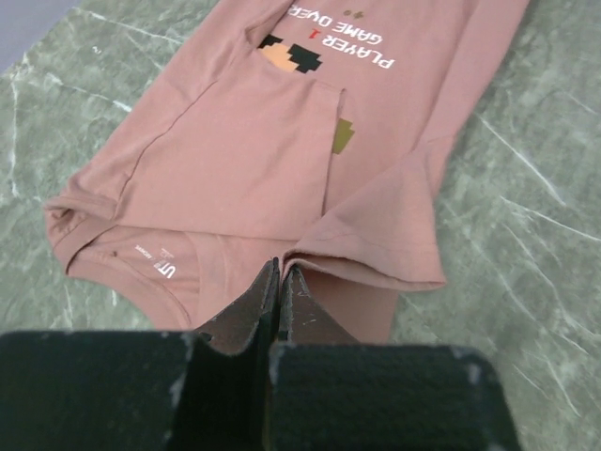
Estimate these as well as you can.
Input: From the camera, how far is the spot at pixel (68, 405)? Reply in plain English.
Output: I'd estimate 3.0 cm.
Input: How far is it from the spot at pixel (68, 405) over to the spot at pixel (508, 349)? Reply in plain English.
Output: About 30.2 cm apart.
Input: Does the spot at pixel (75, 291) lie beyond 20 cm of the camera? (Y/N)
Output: Y.
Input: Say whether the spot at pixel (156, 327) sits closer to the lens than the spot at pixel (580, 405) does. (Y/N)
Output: N.
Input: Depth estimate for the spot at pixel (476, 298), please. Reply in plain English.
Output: It's about 28.2 cm away.
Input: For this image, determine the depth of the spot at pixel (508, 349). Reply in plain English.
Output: I'd estimate 26.7 cm.
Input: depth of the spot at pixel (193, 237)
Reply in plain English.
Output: Around 32.9 cm.
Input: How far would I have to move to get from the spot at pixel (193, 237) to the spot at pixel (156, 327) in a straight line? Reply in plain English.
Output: ~8.3 cm
